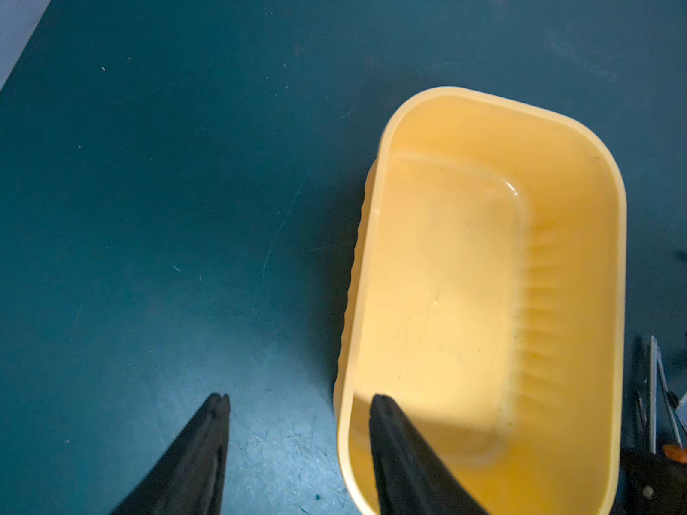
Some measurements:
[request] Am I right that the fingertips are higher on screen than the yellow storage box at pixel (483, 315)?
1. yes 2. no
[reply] 2.
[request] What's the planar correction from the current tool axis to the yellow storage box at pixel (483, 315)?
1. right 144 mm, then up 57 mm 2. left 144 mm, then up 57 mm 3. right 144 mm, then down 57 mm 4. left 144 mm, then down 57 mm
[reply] 3.
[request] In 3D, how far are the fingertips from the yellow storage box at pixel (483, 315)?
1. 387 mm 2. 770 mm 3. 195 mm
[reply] 3.
